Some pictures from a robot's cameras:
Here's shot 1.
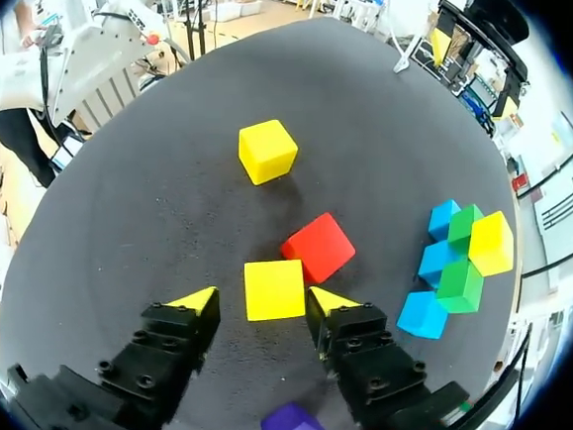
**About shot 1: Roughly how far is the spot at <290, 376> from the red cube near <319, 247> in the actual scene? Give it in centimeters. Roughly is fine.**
9 centimeters

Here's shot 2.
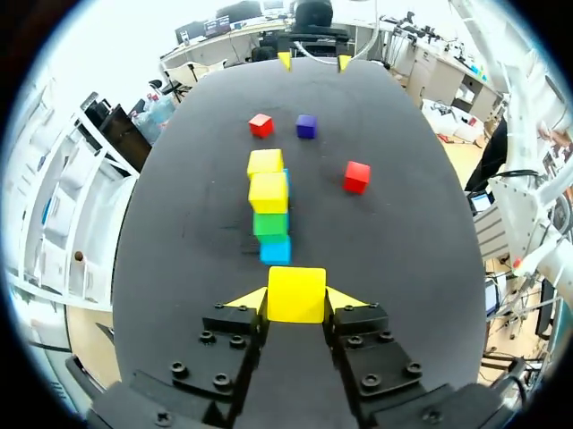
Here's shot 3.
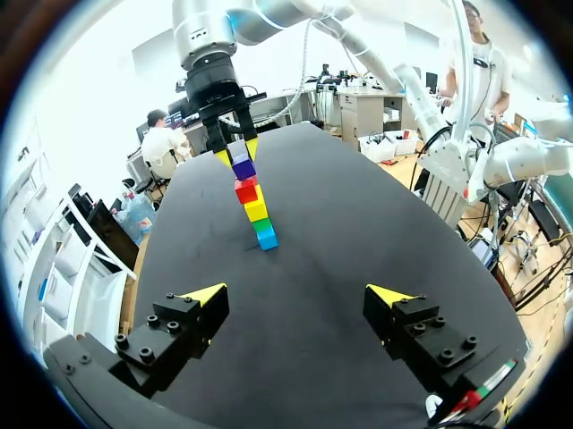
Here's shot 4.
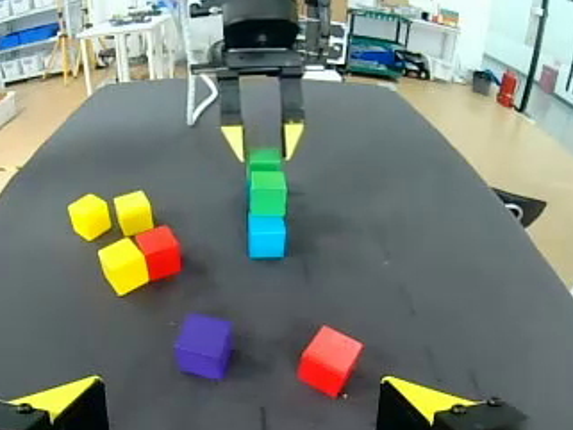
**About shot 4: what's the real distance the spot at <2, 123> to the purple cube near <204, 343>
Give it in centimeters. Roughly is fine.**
360 centimeters

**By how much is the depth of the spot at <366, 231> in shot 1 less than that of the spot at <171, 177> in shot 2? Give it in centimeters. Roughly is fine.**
15 centimeters

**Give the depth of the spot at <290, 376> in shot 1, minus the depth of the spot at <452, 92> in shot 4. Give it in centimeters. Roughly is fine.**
-378 centimeters

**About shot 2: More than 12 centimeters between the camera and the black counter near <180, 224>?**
yes

